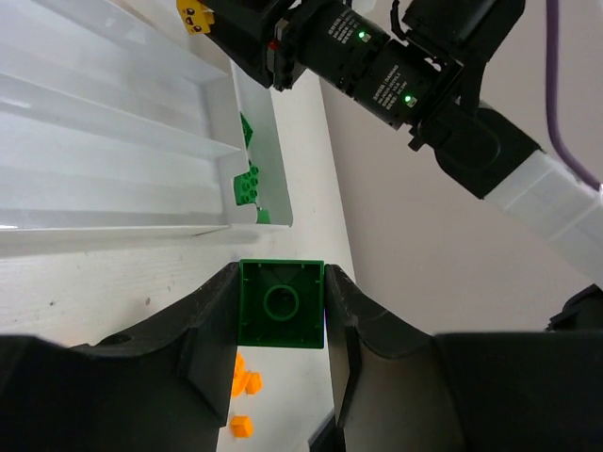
**From where the camera stands, is the surface at 431,93 or the surface at 464,205 closer?**
The surface at 431,93.

**How far is the surface at 340,88 from where the picture was taken?**
11.9 in.

**The surface at 407,162 is how far from the camera?**
31.2 in.

